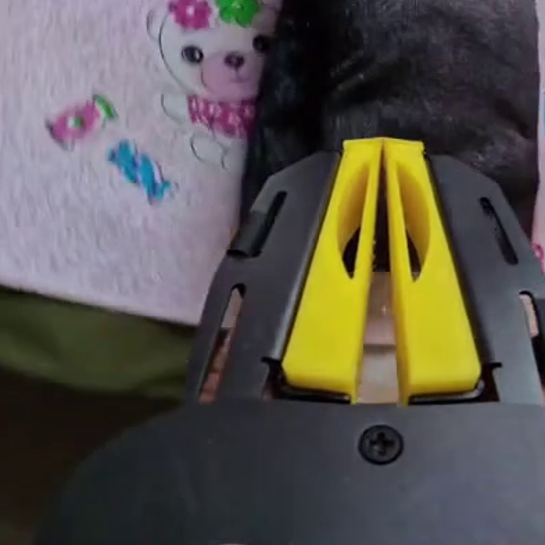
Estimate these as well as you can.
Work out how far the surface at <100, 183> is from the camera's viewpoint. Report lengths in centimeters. The depth is 18.2 cm.
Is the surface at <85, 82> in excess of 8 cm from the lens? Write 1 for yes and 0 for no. 1
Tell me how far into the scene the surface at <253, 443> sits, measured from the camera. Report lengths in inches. Close to 2.3 in.
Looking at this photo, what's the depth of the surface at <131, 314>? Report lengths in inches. The depth is 7.8 in.
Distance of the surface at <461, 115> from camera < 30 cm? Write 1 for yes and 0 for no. 1
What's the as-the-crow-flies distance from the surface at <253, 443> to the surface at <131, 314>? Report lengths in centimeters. roughly 15.5 cm
